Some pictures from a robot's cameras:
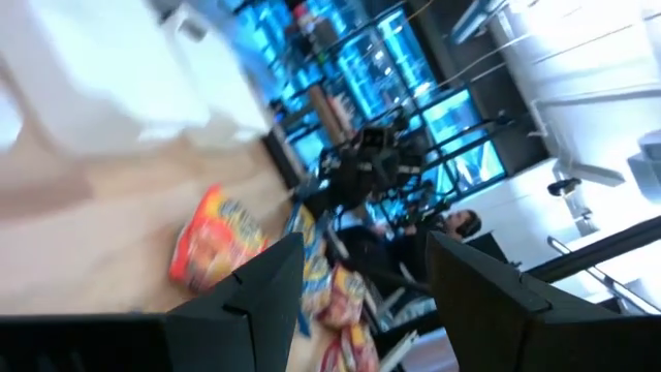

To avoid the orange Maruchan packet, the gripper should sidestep right.
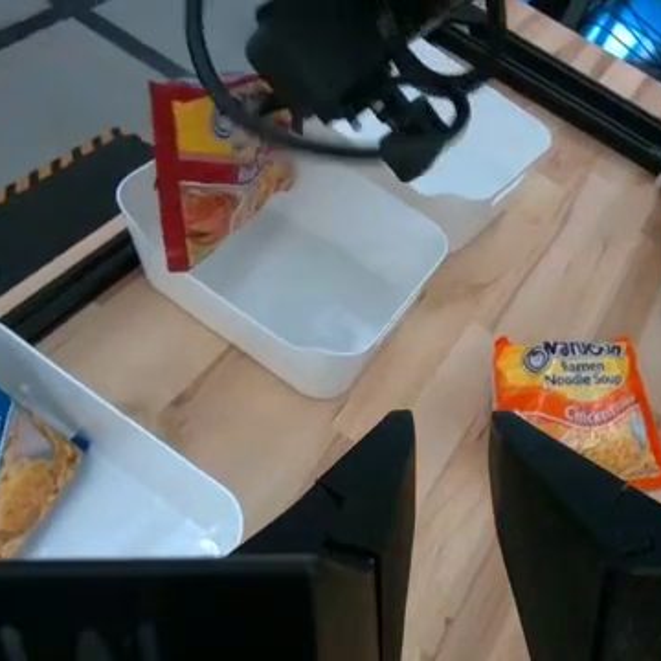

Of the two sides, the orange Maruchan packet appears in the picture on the right.
